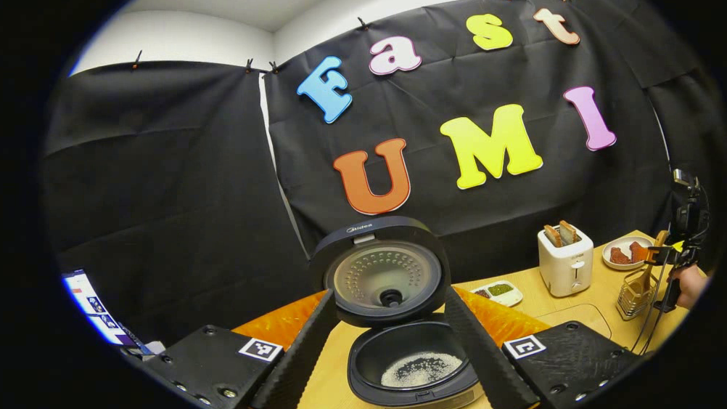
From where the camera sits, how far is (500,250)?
70.6 centimetres

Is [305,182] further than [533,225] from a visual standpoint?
Yes

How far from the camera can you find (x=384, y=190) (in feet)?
2.965

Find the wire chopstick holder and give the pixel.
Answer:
[633, 294]

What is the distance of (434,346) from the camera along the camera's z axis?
0.352m

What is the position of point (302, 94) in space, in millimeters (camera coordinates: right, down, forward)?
(-314, -590, 975)

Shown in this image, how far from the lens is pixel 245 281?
0.794 metres

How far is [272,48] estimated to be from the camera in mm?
1440

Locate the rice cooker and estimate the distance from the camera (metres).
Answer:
(408, 334), 0.358 metres

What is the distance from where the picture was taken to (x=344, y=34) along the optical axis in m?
0.864

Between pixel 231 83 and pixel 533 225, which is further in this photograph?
pixel 231 83

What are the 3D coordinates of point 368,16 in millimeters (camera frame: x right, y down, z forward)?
(-24, -1161, 871)

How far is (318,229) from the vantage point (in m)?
1.026

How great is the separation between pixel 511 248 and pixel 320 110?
102.2cm

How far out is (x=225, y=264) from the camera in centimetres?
74.7

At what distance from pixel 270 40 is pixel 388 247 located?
7.159 feet

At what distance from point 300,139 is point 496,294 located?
102.9 centimetres

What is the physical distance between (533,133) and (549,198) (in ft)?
0.895

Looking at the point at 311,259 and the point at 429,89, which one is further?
the point at 429,89
